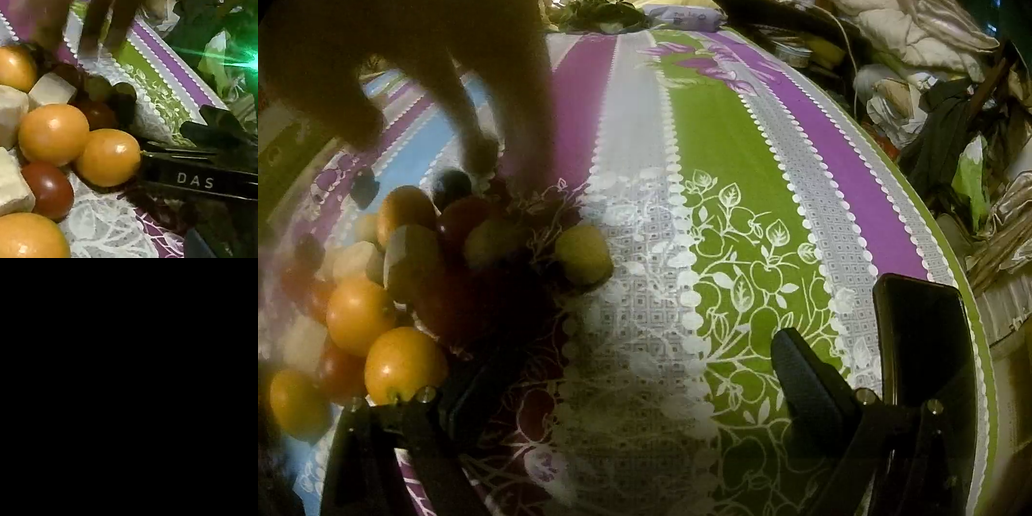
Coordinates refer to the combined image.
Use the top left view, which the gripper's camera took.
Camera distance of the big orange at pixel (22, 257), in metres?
approximately 0.085 metres

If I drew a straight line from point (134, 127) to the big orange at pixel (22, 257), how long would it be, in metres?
approximately 0.162 metres

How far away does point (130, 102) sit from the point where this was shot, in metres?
approximately 0.221 metres

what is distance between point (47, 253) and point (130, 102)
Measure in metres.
approximately 0.148 metres

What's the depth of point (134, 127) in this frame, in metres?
approximately 0.236 metres

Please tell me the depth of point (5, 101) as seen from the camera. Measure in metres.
approximately 0.139 metres

